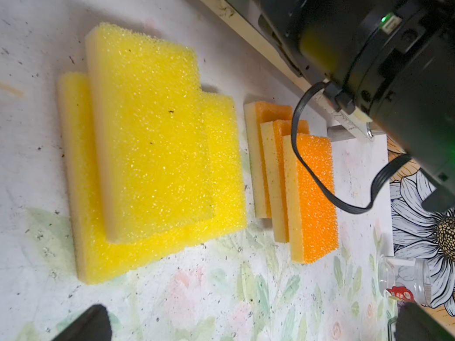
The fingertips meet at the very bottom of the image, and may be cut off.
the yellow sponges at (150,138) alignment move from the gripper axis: left 6 cm, up 2 cm
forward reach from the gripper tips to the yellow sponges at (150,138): 10 cm
